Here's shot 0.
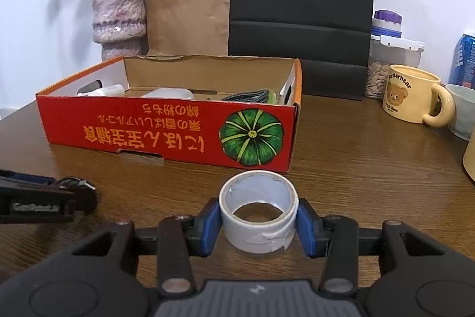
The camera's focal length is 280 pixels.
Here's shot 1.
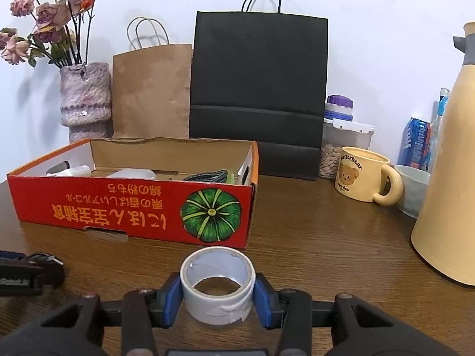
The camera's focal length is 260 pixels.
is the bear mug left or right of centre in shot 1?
Right

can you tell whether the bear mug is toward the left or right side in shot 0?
Right

